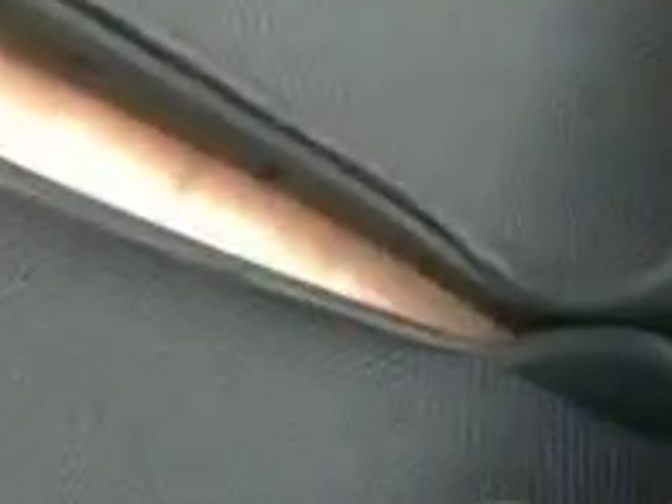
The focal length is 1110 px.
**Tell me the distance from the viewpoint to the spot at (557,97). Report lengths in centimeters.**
15.4 cm.

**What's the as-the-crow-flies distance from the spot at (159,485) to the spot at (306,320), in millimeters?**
It's about 26 mm.

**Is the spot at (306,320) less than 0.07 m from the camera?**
No

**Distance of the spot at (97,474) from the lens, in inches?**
Maybe 5.5 in.

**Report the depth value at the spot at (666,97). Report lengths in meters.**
Roughly 0.161 m.

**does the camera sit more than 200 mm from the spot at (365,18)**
No

